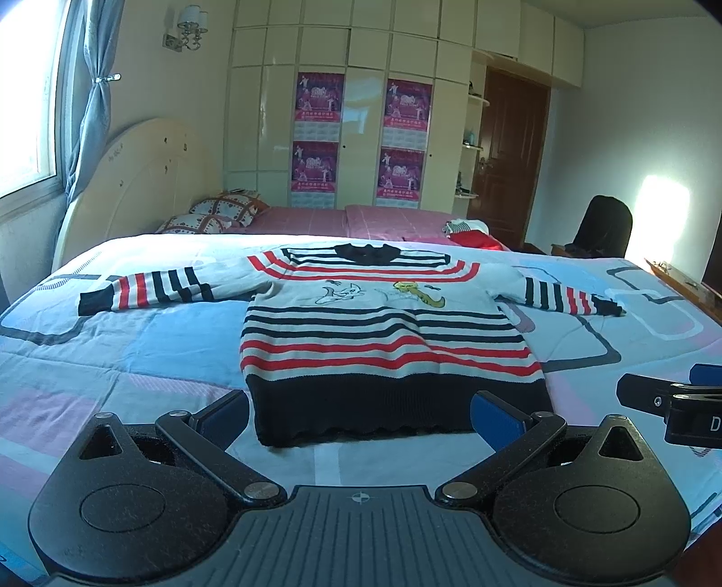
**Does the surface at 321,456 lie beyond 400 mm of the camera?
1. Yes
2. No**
2

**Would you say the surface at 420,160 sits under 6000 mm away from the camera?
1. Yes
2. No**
1

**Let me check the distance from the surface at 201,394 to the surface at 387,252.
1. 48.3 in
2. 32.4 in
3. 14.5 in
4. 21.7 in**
4

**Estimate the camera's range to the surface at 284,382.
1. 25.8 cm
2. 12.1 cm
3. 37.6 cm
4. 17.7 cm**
3

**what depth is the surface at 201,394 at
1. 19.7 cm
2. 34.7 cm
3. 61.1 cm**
2

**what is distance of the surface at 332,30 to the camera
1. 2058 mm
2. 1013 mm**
1

